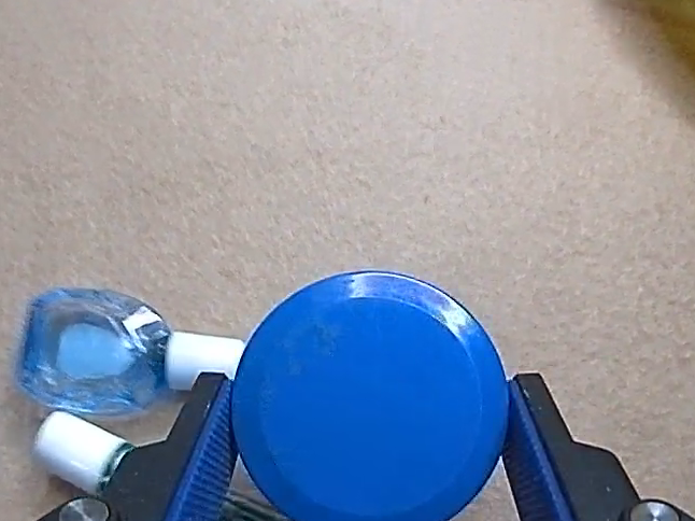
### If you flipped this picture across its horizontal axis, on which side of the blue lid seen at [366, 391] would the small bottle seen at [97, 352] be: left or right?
left

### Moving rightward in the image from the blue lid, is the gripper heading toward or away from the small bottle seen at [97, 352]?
away from

